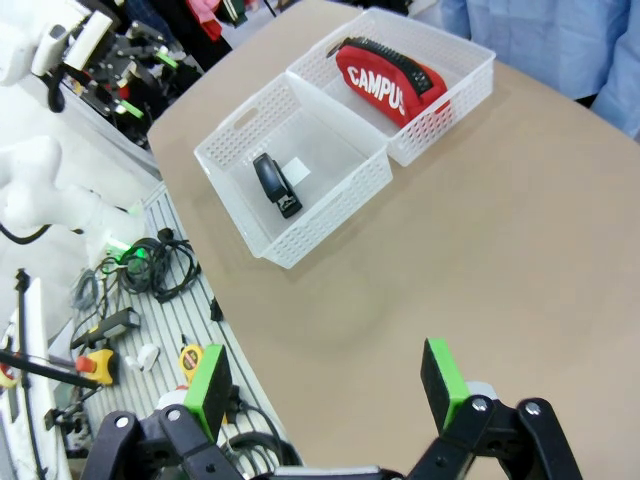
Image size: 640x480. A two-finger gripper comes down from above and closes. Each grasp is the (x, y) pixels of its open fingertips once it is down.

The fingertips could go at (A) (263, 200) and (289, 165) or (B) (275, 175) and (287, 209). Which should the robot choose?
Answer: A

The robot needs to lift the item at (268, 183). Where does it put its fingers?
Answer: [[255, 187], [298, 179]]

